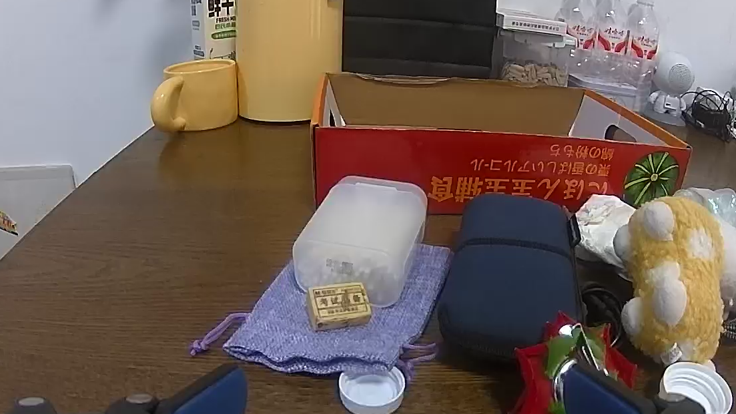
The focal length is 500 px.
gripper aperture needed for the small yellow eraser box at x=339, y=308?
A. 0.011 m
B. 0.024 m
B
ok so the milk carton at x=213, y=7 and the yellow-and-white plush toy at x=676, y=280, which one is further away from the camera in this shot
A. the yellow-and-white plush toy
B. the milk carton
B
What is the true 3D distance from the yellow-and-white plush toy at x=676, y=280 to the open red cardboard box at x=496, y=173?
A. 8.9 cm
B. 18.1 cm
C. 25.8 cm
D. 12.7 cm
B
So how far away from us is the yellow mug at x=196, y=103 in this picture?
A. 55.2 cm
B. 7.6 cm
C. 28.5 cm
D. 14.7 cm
A
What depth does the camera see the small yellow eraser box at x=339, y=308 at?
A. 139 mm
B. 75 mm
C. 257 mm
C
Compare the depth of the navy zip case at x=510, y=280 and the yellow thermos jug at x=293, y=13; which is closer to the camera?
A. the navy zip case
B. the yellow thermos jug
A
